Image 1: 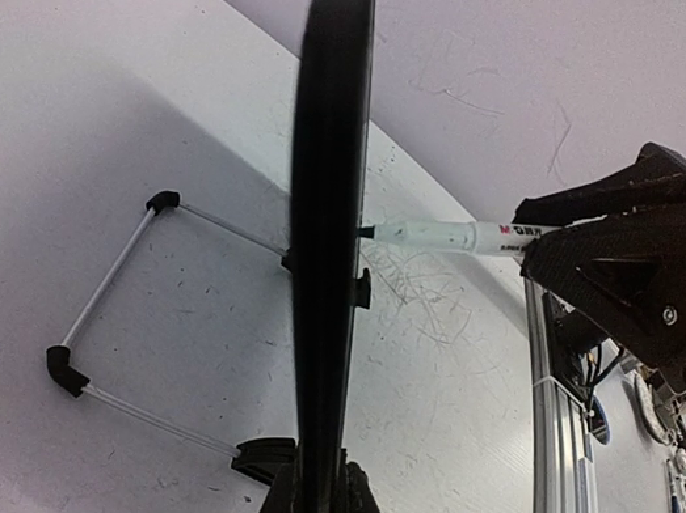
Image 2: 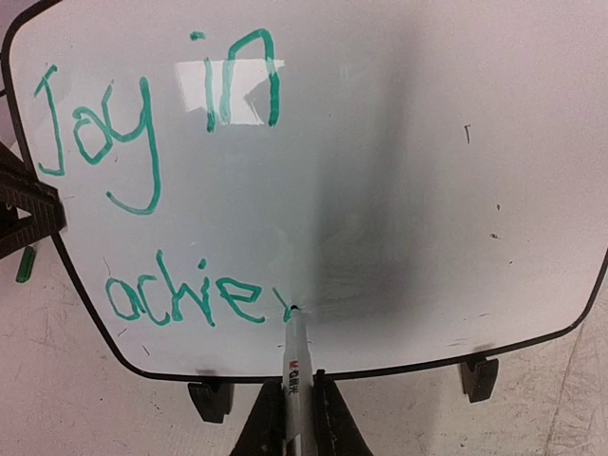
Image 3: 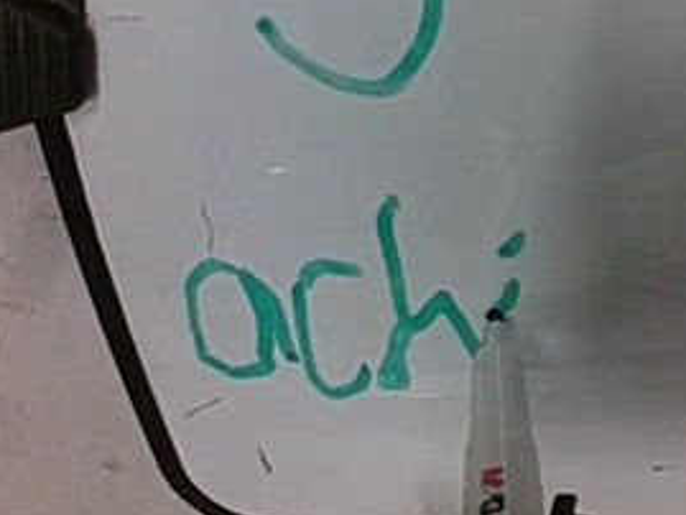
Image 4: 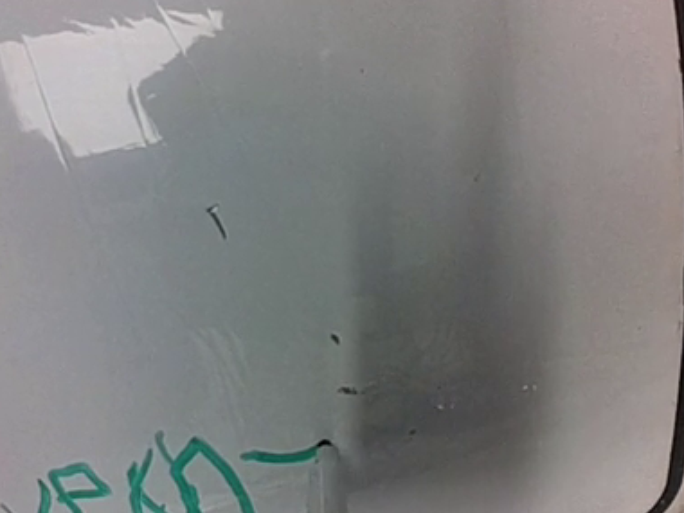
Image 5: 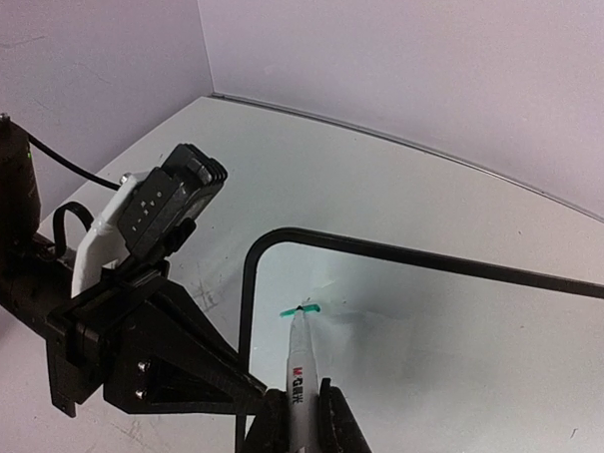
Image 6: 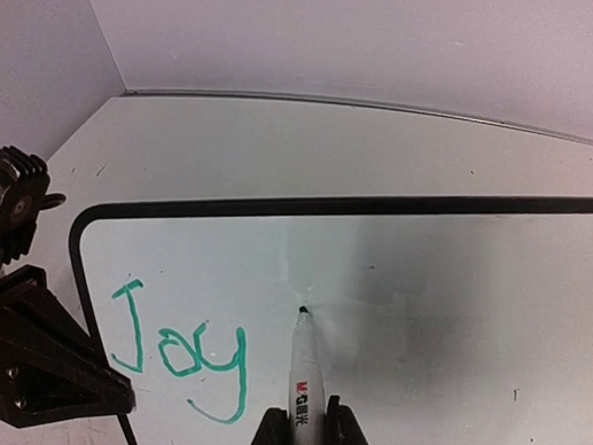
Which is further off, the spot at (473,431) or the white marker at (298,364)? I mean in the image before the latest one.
The spot at (473,431).

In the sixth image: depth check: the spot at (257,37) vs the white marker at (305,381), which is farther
The spot at (257,37).

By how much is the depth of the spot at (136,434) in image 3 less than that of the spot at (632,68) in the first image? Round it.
29 cm.

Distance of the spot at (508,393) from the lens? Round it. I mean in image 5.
13 cm.

